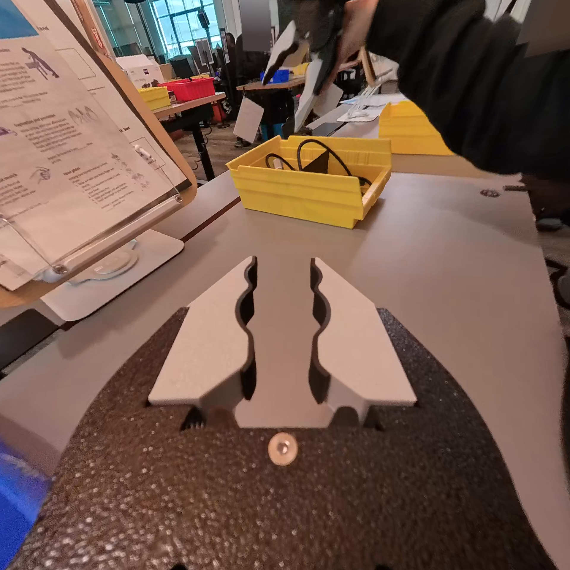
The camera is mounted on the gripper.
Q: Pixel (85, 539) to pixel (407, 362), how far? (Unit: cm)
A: Just about 8.0 centimetres.
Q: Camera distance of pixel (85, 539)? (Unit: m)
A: About 0.039 metres.
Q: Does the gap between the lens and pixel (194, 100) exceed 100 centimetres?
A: yes
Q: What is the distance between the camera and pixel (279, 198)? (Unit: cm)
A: It's about 49.3 centimetres away.
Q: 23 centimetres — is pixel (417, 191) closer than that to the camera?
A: no
